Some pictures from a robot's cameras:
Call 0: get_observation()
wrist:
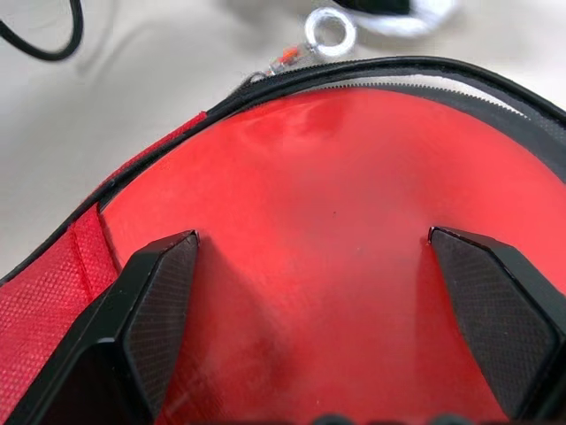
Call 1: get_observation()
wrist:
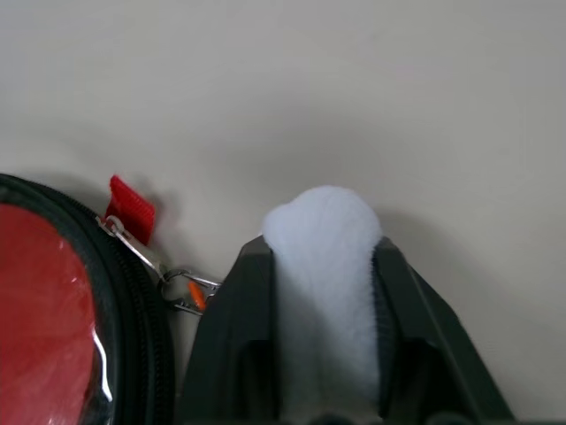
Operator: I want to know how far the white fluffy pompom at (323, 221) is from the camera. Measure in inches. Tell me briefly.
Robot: I'd say 3.1in.
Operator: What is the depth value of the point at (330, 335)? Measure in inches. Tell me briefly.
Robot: Approximately 2.6in.
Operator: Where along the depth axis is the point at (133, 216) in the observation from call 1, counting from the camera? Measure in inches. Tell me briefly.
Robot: The camera is 5.0in from the point at (133, 216) in the observation from call 1.
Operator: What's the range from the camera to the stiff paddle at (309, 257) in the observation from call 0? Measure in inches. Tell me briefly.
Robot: Maybe 4.0in.
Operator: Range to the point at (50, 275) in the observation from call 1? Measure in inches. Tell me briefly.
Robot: Approximately 4.6in.
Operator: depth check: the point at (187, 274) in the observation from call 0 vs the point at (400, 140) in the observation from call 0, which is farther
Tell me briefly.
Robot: The point at (400, 140) in the observation from call 0, I'd say.
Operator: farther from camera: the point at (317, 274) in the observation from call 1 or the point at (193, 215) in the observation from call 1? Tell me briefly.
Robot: The point at (193, 215) in the observation from call 1, it's more distant.
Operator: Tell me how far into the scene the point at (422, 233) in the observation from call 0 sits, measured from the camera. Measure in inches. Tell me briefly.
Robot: Close to 4.1in.
